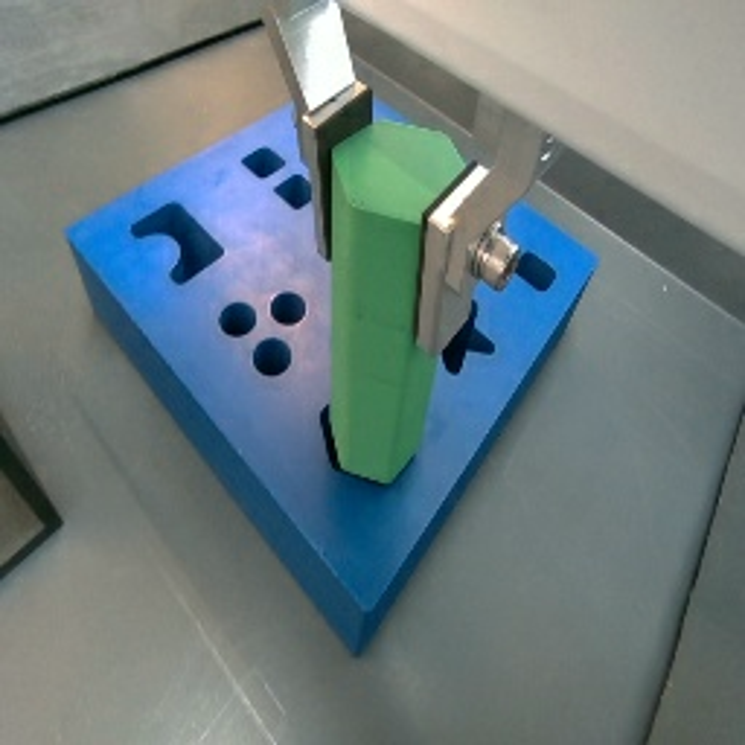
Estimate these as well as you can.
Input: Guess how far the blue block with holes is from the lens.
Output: 247 mm.
